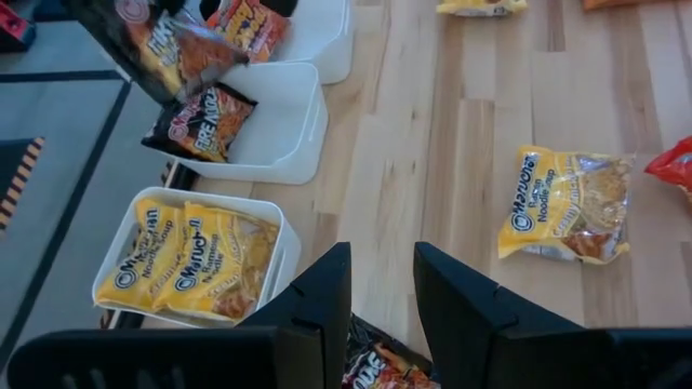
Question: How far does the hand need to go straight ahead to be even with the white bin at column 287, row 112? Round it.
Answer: Around 43 centimetres

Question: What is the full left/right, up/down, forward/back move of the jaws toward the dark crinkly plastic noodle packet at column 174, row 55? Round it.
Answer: Left by 17 centimetres / up by 7 centimetres / forward by 25 centimetres

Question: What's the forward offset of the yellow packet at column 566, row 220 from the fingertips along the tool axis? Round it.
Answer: Around 21 centimetres

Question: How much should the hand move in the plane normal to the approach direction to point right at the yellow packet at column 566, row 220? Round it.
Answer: Right by 20 centimetres / down by 8 centimetres

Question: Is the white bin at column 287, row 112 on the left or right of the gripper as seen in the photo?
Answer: Left

